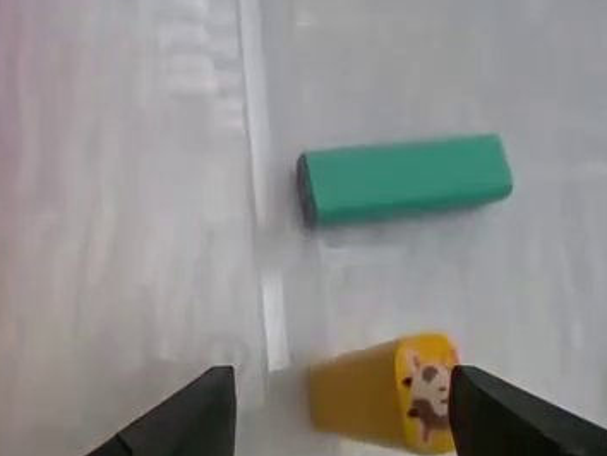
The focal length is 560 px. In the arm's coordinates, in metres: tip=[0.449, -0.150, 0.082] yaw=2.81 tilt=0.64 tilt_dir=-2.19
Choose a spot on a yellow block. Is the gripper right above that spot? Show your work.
Yellow block: at (386, 391)
Going straight down, the gripper lands at: (264, 418)
Gap right in the picture ≈ 0.017 m
Gap up in the picture ≈ 0.003 m
Picture right, in the arm's axes = (cos(yaw), sin(yaw)) = (cos(2.81), sin(2.81)) = (-0.946, 0.326)
Picture up, in the arm's axes = (-sin(yaw), cos(yaw)) = (-0.326, -0.946)
Move = gap right · picture right + gap up · picture up = 0.017 · (-0.946, 0.326) + 0.003 · (-0.326, -0.946) = (-0.017, 0.003) m
New position = tip + move = (0.449, -0.150) + (-0.017, 0.003) = (0.432, -0.147) m
Distance to move = √((-0.017)² + 0.003²) = 0.017 m
Lined up (within 0.02 m)? 0.017 < 0.02, so yes
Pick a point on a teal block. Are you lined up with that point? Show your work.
Teal block: at (405, 175)
Going straight down, the gripper lands at: (264, 418)
Gap right in the picture ≈ 0.047 m
Gap up in the picture ≈ 0.083 m
Picture right, in the arm's axes = (cos(yaw), sin(yaw)) = (cos(2.81), sin(2.81)) = (-0.946, 0.326)
Picture up, in the arm's axes = (-sin(yaw), cos(yaw)) = (-0.326, -0.946)
Move = gap right · picture right + gap up · picture up = 0.047 · (-0.946, 0.326) + 0.083 · (-0.326, -0.946) = (-0.072, -0.063) m
New position = tip + move = (0.449, -0.150) + (-0.072, -0.063) = (0.377, -0.213) m
Distance to move = √((-0.072)² + (-0.063)²) = 0.096 m
Lined up (within 0.02 m)? 0.096 ≥ 0.02, so no
